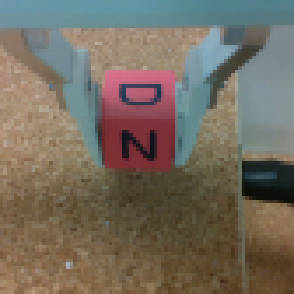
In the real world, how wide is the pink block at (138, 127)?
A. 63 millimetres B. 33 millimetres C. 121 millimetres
B.
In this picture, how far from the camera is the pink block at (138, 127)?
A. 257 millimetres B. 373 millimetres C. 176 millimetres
C.
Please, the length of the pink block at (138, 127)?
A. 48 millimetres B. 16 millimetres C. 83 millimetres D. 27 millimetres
A.
